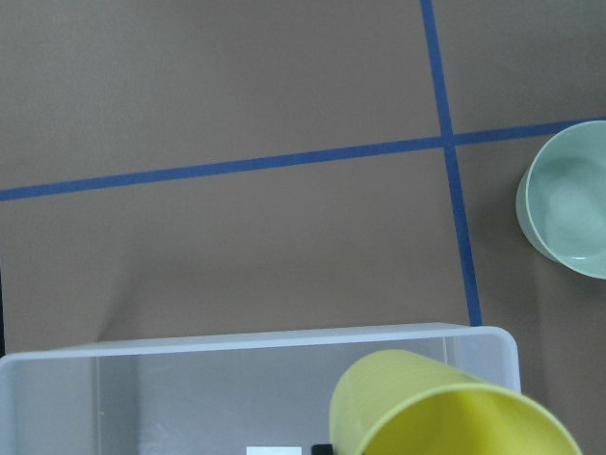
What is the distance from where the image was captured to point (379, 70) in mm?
385

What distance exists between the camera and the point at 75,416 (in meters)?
0.353

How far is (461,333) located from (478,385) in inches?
4.33

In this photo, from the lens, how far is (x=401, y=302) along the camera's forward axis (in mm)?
368

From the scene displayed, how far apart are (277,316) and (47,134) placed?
256mm

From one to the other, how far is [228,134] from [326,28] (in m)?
0.125

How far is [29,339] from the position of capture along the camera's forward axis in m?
0.378

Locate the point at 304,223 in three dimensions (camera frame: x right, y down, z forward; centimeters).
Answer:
(0.2, -0.4, 37.6)

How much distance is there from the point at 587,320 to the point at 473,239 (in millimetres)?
111

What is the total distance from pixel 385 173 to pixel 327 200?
54 mm

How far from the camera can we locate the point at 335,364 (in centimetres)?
36.5

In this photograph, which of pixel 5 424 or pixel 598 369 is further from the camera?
pixel 598 369

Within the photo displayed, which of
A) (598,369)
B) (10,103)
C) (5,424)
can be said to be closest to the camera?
(5,424)

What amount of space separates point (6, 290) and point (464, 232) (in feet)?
1.282

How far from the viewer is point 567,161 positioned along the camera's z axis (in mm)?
368

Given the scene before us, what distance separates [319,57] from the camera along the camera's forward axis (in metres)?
0.388

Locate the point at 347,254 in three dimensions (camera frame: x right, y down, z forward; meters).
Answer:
(0.037, 0.023, 0.373)

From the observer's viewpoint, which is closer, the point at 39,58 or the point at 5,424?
the point at 5,424

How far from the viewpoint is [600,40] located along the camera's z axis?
0.380 m

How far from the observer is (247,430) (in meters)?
0.363

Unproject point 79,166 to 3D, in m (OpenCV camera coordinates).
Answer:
(-0.193, -0.053, 0.388)

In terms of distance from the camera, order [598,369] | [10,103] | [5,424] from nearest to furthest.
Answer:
[5,424] → [598,369] → [10,103]

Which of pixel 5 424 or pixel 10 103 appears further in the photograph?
pixel 10 103
